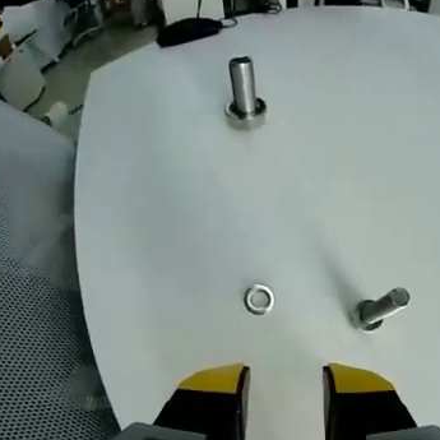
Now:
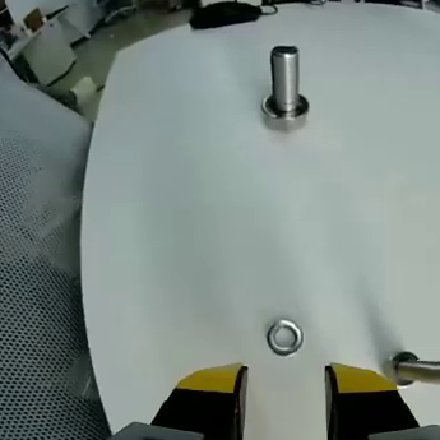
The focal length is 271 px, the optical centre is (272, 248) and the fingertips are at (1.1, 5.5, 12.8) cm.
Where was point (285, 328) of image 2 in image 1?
[259, 292]
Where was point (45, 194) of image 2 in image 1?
[35, 210]
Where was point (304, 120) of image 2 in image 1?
[263, 119]
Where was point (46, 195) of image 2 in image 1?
[37, 212]
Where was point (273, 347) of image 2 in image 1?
[250, 308]
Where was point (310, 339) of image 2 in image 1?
[281, 300]
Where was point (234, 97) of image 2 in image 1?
[200, 105]
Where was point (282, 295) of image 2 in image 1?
[254, 265]
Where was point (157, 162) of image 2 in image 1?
[138, 169]
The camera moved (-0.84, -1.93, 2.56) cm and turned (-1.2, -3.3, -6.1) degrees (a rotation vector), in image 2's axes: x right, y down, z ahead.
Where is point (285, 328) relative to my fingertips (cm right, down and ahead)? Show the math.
In image 1: (259, 292)
Lens distortion: small
Corrected for the turn = (259, 292) rotated by (1.2, 3.3, 6.1) degrees = (270, 285)
Shift in y = 285 - 328 = -43 px
Pixels from centre = 285 - 248 = 37 px
Depth = (focal length · move down - pixels from centre · move ahead) / shift = (271 · (-1.93) - 37 · 2.56) / (-43) = (-523.03 - 94.72) / (-43) = -617.75 / (-43) = 14.4 cm
Right of the camera = (x - centre x) · depth / focal length = (285 - 272) · 14.4 / 271 = 0.7 cm
Down from the camera = (y - centre y) · depth / focal length = (328 - 248) · 14.4 / 271 = 4.3 cm
From the fingertips = (right, down, depth) - fingertips = (0.7, 4.3, 14.4) - (1.1, 5.5, 12.8) = (-0.4, -1.2, 1.6) cm
Between the fingers? no
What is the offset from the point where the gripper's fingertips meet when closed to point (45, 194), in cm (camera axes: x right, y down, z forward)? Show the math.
In image 1: (35, 210)
Lens distortion: too large to triangulate
Depth ≈ 18.9 cm
Right of the camera ≈ -22.1 cm
Down from the camera ≈ -5.2 cm
From the fingertips = (right, down, depth) - fingertips = (-22.1, -5.2, 18.9) - (1.1, 5.5, 12.8) = (-23.2, -10.7, 6.1) cm
Between the fingers? no
